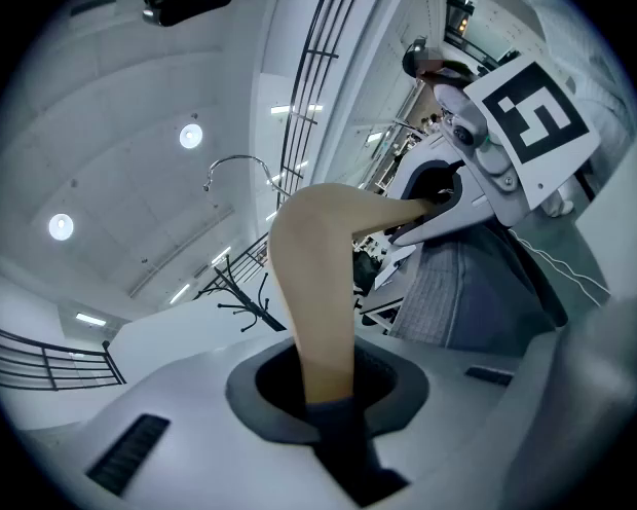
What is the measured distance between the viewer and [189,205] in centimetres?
394.8

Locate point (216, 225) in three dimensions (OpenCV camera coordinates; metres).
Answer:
(-4.037, -1.144, 5.463)

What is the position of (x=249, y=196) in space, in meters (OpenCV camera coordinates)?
(-2.846, -2.371, 5.844)

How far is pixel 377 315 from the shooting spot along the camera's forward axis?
4.275 ft

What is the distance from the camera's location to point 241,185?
204.82 inches

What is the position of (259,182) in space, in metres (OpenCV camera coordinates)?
(-2.233, -2.723, 5.335)

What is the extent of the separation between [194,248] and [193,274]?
132.4 centimetres

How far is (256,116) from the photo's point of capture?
3.427 meters

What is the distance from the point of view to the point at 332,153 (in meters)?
2.759

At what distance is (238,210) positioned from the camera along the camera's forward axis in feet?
19.585

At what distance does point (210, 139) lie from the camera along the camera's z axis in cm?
311.1

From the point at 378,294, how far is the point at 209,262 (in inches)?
279.44

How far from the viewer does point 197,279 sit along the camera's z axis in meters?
5.507

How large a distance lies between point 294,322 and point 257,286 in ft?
10.422

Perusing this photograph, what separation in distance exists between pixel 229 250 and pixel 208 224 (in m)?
1.775

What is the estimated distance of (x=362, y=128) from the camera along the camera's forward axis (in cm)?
293.5

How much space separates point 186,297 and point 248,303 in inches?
276.40

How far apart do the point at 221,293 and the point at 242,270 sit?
6.771 feet

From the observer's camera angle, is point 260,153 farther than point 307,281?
Yes
